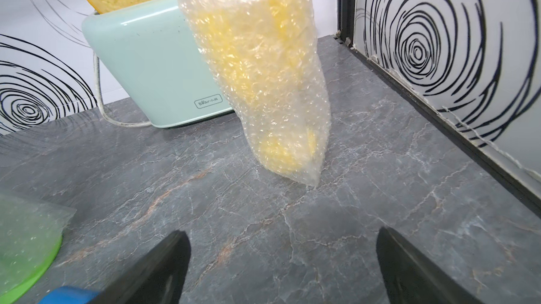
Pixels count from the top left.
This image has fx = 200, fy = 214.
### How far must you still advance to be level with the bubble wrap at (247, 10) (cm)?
Around 7.8 cm forward.

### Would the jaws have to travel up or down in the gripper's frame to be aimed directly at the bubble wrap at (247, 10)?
The gripper should go up.

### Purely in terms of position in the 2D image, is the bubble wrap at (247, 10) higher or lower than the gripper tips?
The bubble wrap at (247, 10) is higher in the 2D image.

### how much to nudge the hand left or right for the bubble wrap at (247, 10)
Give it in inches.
For the bubble wrap at (247, 10): 0.9 in left.

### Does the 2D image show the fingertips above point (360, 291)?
Yes.

